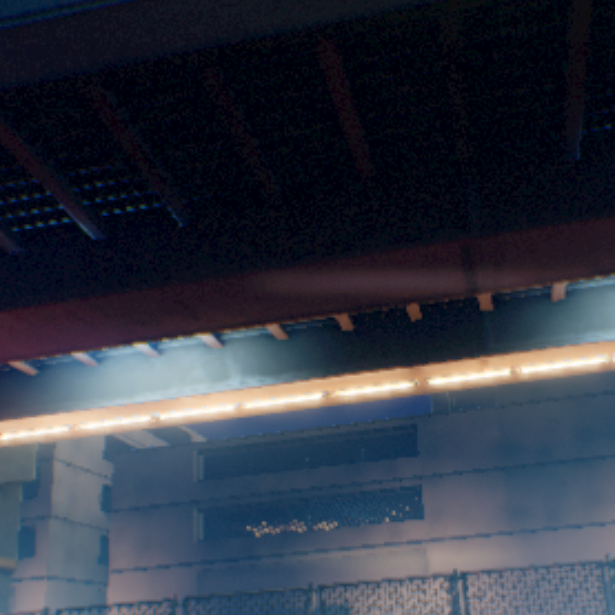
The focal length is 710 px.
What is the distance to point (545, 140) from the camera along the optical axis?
499 inches

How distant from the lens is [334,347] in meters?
18.3

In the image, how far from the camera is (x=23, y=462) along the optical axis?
84.6ft

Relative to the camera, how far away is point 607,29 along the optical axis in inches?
423

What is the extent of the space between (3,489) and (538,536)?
21.3m

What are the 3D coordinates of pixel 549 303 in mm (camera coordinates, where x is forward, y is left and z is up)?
(17144, -5990, 84)

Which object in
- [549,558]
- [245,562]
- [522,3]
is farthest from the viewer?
[245,562]

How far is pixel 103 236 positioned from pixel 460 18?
7.73m

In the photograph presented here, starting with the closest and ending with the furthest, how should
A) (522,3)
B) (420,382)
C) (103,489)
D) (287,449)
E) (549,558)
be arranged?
1. (522,3)
2. (420,382)
3. (549,558)
4. (287,449)
5. (103,489)

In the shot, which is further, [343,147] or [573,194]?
[343,147]

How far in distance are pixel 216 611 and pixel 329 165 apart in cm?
2553

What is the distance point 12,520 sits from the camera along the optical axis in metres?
25.3

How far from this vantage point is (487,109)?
1206cm

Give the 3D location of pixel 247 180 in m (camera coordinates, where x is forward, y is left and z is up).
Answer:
(13.75, 0.98, 2.16)

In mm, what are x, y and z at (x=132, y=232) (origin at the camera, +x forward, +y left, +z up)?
(14536, 3204, 1284)

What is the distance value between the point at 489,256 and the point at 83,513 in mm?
32477

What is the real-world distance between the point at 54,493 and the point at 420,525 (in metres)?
18.8

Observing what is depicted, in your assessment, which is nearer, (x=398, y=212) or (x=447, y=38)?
(x=447, y=38)

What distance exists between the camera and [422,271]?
13337mm

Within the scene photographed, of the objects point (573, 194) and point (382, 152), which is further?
point (382, 152)

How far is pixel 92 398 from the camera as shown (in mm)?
19752

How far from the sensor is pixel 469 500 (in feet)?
101

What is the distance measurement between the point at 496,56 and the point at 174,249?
659 cm
